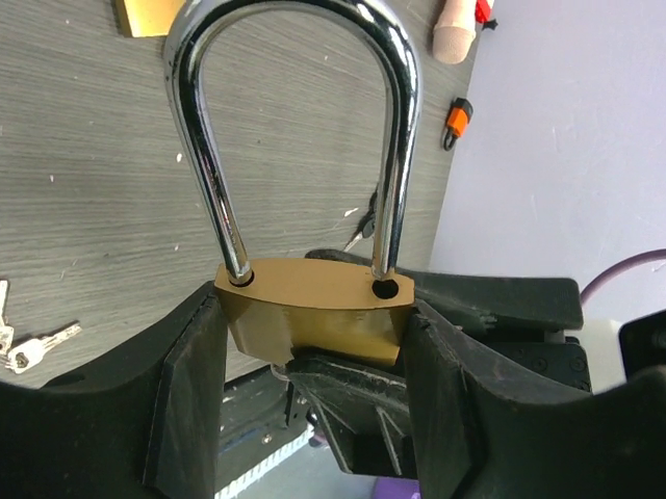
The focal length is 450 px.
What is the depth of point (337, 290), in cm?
12.8
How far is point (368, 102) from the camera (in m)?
0.469
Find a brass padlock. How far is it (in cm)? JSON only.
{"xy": [300, 304], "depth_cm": 12.3}
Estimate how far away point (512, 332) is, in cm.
19.4
